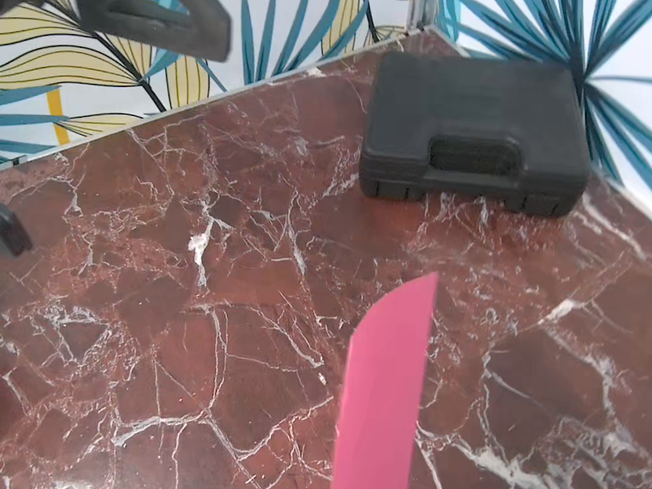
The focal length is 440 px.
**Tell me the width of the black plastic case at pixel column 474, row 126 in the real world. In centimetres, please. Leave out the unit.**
22.4

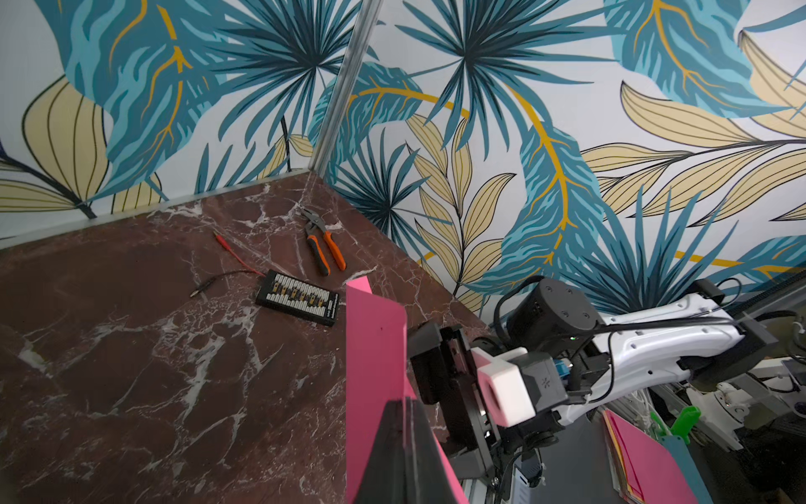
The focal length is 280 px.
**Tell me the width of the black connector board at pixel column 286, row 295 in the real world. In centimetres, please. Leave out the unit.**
6.5

